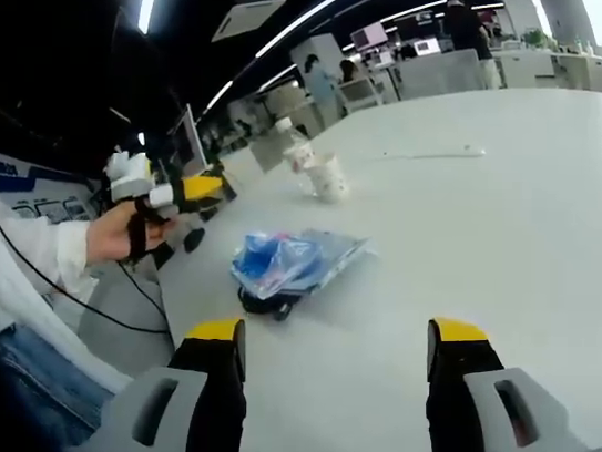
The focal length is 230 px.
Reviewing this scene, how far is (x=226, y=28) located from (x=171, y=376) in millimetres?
3839

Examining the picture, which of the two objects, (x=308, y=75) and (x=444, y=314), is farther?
(x=308, y=75)

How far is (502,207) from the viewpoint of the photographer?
0.706 feet

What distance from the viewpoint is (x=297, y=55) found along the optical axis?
4.039 meters

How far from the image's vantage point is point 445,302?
0.598 feet

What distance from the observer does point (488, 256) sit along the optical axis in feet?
0.611

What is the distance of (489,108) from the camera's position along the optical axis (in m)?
0.446

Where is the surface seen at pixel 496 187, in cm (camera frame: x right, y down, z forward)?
(27.4, -5.3, 24.4)

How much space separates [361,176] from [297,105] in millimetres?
4854

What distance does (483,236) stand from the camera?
207mm

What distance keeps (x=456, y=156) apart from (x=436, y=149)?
2.63 inches

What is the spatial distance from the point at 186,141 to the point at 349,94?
2526 millimetres

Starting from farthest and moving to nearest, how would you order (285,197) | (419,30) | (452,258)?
(419,30), (285,197), (452,258)

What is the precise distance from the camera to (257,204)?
2.145 feet

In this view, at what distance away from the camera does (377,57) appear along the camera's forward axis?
2.806m

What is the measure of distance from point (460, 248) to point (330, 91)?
373.5 cm

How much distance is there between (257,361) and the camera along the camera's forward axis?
9.37 inches

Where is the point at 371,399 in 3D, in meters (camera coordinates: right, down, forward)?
(0.053, 0.146, 0.149)

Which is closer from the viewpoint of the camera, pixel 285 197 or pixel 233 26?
pixel 285 197

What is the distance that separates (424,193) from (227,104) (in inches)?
211.95

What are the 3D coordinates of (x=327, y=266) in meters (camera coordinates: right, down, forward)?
(0.030, 0.046, 0.261)

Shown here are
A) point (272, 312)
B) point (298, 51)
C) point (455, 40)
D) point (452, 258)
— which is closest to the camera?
point (452, 258)

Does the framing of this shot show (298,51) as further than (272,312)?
Yes
